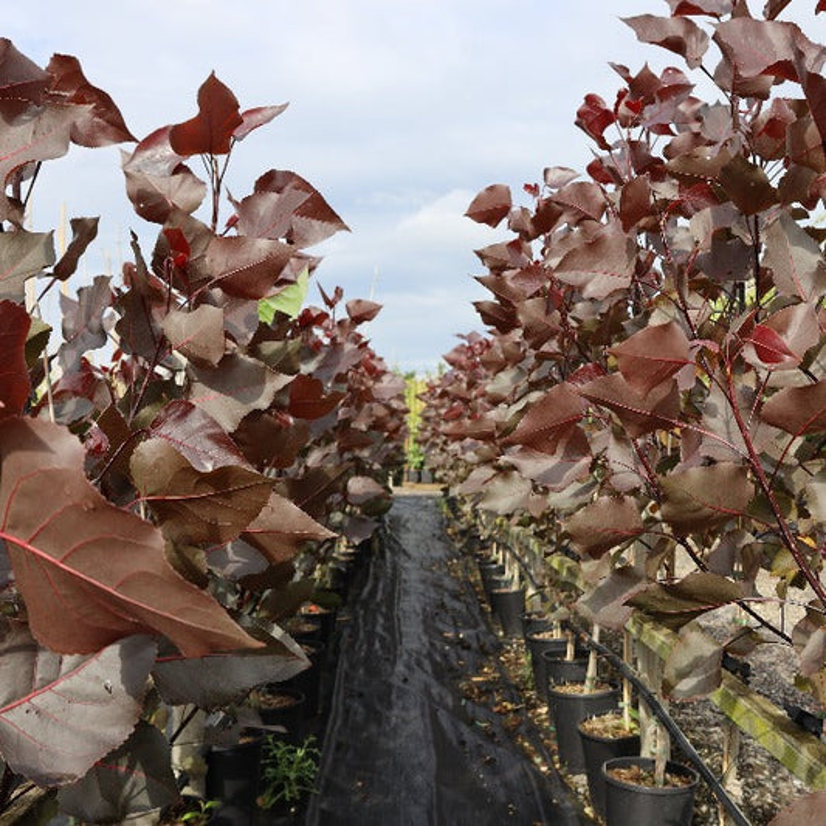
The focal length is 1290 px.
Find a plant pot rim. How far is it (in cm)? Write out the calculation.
Pixel: (647, 767)
Edge pixels: (602, 769), (698, 781)
Span in the image = sqrt((698 - 602)^2 + (781 - 769)^2) = 97 px
True span: about 28.0 cm
Depth = focal length * true span / span in the image = 1290 * 28.0 / 97 = 372.4 cm
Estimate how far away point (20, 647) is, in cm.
205.7
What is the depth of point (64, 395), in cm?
262.5
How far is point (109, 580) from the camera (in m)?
1.796
